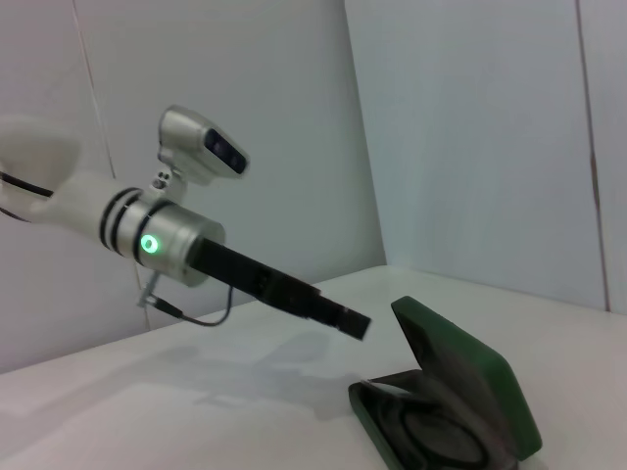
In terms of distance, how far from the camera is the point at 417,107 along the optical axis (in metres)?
0.718

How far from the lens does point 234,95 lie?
0.781 meters

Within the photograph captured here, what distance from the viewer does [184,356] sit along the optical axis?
656mm

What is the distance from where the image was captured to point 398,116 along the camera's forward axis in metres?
0.759

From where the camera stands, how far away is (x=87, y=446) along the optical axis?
0.488m

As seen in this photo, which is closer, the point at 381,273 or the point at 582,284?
the point at 582,284

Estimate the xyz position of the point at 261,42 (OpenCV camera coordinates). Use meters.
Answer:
(-0.077, -0.254, 0.779)

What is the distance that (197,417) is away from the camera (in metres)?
0.505

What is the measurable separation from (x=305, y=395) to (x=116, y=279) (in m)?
0.368

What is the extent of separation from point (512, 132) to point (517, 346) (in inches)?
8.45

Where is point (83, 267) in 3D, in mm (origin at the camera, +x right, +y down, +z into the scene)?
(-295, 39, 746)

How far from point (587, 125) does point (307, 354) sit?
0.335 meters

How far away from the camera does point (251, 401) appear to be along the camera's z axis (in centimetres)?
51.5

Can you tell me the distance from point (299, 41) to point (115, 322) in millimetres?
443

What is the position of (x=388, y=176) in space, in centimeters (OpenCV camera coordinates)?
(9.5, -8.4, 82.6)

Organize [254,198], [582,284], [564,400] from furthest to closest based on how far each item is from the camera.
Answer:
[254,198] > [582,284] > [564,400]

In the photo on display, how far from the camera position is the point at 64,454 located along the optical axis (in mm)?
482

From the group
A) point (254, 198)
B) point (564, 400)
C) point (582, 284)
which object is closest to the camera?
point (564, 400)

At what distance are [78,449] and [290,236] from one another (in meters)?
0.442

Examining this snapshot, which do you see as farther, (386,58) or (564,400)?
(386,58)

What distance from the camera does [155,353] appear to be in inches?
26.76

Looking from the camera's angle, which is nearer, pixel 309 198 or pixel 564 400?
pixel 564 400

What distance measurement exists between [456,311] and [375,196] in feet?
0.940
